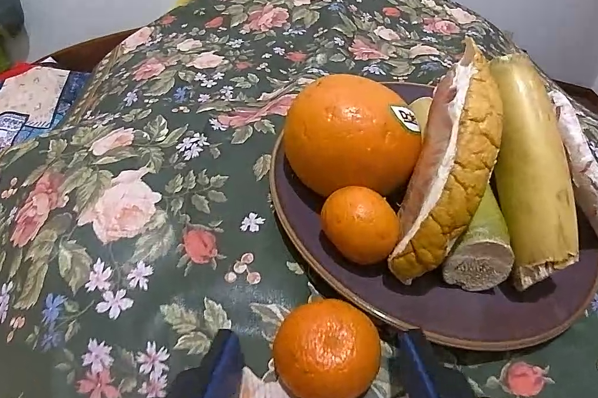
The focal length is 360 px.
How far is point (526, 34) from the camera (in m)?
1.39
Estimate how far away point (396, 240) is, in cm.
13.9
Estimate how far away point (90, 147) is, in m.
0.20
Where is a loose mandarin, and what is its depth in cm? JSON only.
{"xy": [327, 352], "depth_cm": 10.9}
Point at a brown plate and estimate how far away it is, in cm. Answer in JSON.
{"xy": [467, 320], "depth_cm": 13.9}
